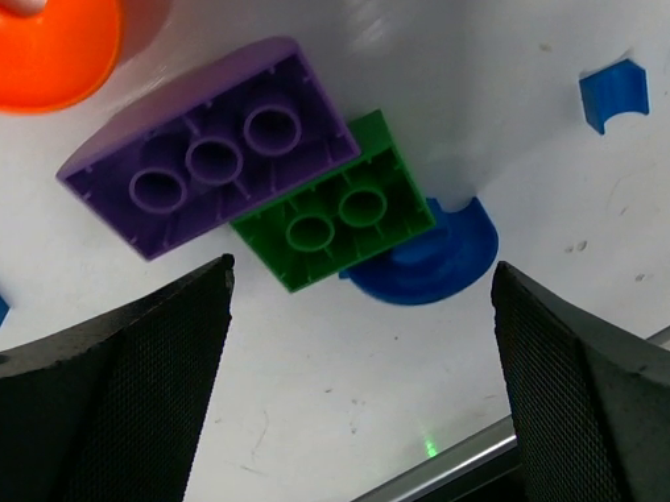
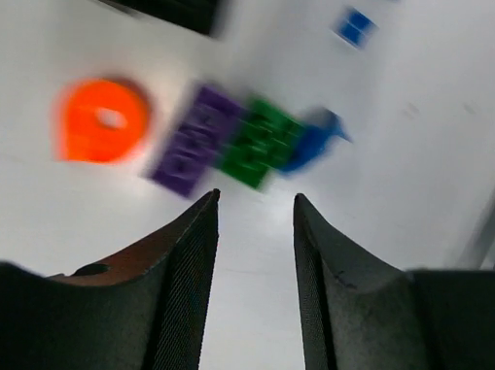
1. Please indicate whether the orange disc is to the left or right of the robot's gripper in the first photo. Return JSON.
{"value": "left"}
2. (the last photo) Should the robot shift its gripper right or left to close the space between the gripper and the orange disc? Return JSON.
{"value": "left"}
